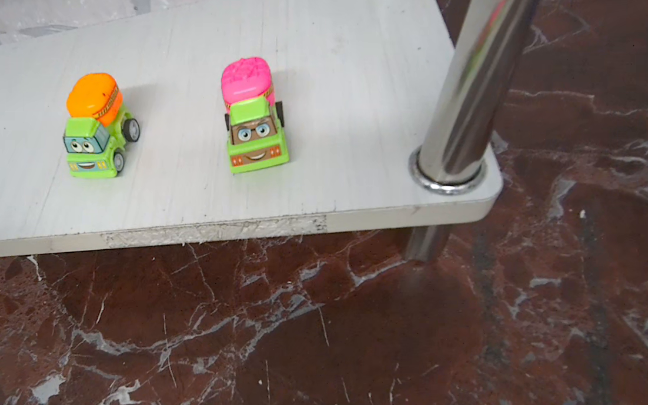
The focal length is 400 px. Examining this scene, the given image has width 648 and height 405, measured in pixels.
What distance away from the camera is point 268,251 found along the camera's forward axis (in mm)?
255

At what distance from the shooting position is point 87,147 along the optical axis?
7.55 inches

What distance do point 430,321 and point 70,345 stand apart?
8.45 inches

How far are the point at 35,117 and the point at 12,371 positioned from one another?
6.40 inches

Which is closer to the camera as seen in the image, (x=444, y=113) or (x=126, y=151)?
(x=444, y=113)

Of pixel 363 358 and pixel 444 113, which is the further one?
pixel 363 358

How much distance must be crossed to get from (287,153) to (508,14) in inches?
3.80

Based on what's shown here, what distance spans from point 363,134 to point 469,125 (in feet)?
0.19

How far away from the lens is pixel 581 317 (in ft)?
0.77

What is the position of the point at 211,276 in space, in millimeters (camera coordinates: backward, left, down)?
(-245, 72, 45)

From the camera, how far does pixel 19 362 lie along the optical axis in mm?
208

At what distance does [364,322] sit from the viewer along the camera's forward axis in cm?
23.0

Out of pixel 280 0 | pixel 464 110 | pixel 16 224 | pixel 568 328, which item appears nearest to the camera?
pixel 464 110

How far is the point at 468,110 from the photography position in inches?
6.56

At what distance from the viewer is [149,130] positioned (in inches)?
9.05

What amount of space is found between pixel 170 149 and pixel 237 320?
0.338 feet

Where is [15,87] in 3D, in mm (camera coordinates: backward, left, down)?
(-263, 233, -85)

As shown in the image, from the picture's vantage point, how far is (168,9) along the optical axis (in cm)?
30.5

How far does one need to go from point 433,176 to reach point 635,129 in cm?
17.4

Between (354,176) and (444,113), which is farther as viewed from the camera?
(354,176)

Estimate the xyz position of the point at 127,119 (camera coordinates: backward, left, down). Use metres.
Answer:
(-0.220, 0.116, -0.047)

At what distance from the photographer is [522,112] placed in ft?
1.04

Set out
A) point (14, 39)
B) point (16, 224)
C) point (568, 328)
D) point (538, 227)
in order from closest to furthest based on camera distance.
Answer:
point (16, 224) → point (568, 328) → point (538, 227) → point (14, 39)
